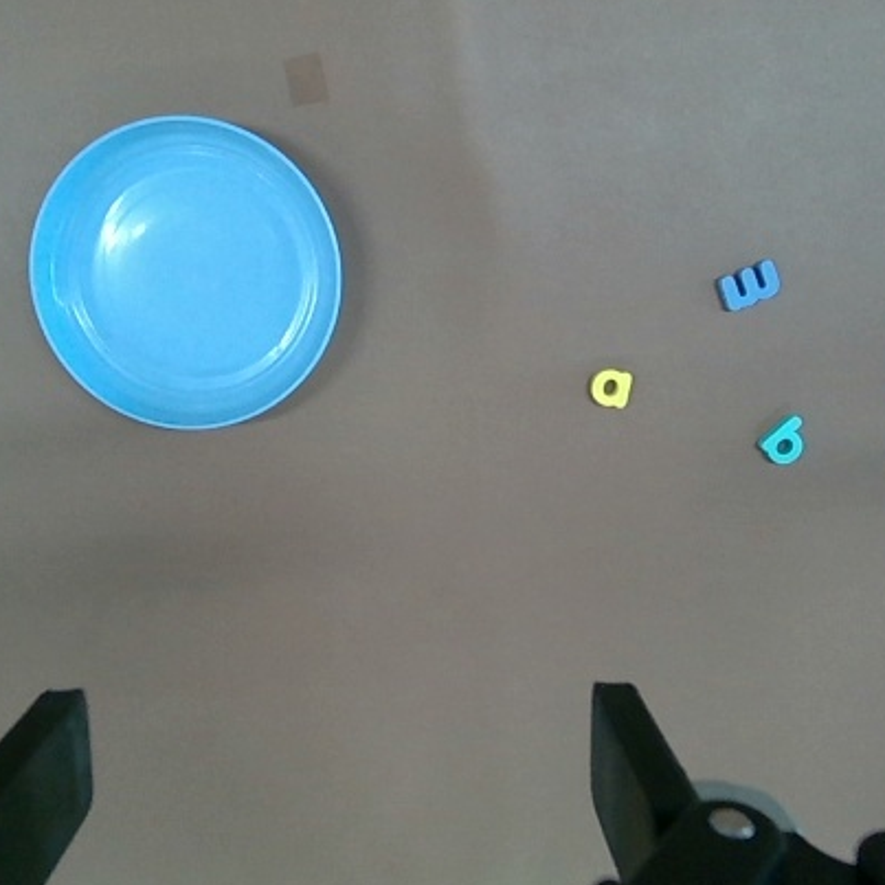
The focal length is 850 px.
What's the distance from the claw tips to the blue plate at (183, 249)? Reply in plain English. My estimate: 43.8 centimetres.
